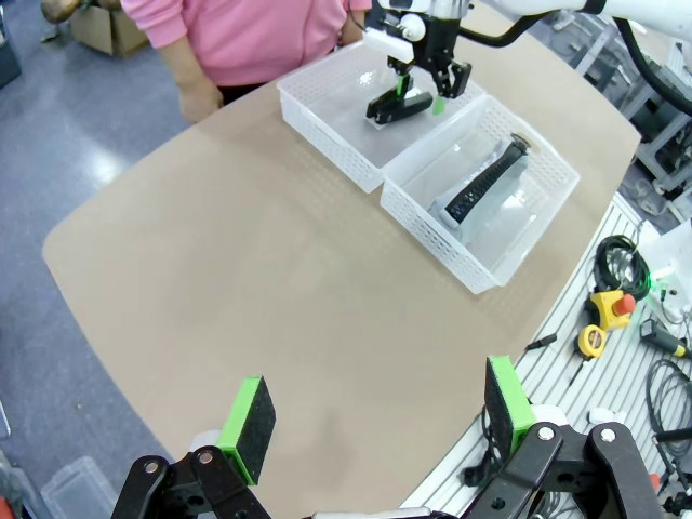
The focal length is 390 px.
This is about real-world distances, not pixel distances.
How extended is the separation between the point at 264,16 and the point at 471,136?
44.4cm

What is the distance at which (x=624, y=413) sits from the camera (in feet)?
1.953

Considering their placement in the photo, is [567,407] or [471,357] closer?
[471,357]

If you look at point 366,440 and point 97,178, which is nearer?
point 366,440

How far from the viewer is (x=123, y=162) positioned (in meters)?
1.538

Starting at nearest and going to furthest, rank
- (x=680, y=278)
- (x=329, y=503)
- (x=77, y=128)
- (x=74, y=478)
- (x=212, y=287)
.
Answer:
1. (x=329, y=503)
2. (x=212, y=287)
3. (x=680, y=278)
4. (x=74, y=478)
5. (x=77, y=128)

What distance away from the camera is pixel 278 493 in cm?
40.1

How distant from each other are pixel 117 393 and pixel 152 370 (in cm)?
101.6

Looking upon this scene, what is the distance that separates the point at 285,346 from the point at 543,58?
938 millimetres

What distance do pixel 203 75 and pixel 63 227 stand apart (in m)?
0.411

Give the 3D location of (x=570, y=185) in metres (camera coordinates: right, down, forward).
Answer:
(0.364, -0.133, 0.566)

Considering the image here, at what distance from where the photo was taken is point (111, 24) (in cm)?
155.4

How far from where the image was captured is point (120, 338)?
0.435 m

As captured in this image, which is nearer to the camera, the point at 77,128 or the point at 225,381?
the point at 225,381

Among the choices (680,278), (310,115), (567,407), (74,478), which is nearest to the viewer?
(310,115)

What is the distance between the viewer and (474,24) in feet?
2.735

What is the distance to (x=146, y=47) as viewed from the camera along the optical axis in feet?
6.019

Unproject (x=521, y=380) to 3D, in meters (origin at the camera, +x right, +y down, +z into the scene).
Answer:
(0.314, 0.206, 0.646)

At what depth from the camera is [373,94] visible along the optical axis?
653 millimetres

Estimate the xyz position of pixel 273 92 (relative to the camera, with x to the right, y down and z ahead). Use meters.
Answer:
(-0.130, -0.299, 0.622)

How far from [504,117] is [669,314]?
64.4 centimetres

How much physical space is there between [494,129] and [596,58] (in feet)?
7.417

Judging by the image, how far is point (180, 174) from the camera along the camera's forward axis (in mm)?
535
